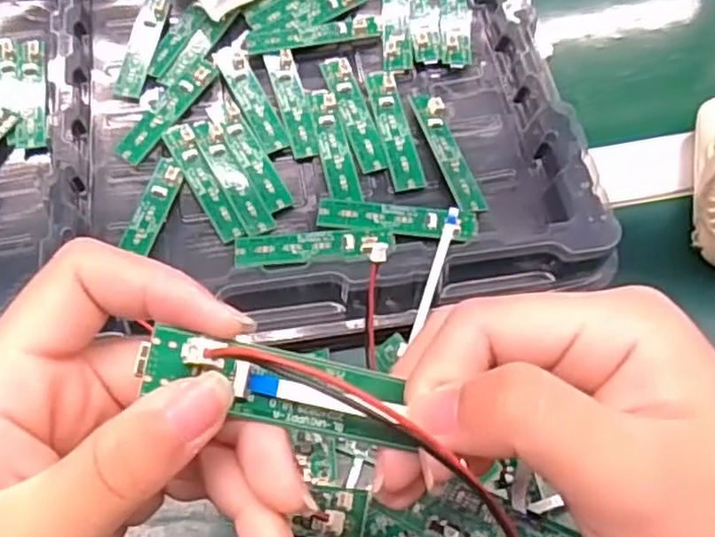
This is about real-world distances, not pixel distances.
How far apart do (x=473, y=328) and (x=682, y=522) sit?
0.182ft

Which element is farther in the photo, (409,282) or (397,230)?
(397,230)

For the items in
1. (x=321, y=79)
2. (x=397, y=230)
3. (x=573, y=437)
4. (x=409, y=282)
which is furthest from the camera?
(x=321, y=79)

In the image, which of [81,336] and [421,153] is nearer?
[81,336]

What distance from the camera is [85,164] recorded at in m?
0.382

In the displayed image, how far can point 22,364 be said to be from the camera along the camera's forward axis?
0.483 feet

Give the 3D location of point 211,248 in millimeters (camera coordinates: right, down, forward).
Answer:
(-80, -11, 377)

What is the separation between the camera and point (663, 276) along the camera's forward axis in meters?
0.433

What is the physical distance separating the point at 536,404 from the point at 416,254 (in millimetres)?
205

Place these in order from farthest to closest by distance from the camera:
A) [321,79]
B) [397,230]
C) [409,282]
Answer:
[321,79] → [397,230] → [409,282]

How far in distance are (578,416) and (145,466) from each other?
0.090 meters

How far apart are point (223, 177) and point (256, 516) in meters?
0.255

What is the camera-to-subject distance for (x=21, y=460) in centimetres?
14.8

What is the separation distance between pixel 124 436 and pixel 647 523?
106 mm

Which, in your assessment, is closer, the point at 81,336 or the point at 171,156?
the point at 81,336

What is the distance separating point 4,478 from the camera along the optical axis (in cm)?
14.6

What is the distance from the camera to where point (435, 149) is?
0.400 metres

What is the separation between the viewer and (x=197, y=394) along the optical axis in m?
0.152

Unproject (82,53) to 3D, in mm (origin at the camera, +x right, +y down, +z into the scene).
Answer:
(-171, -133, 418)

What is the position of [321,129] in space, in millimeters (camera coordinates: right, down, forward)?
(-22, -81, 409)

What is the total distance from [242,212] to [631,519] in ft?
0.901

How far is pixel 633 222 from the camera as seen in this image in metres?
0.433

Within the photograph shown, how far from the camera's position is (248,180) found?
38.9cm
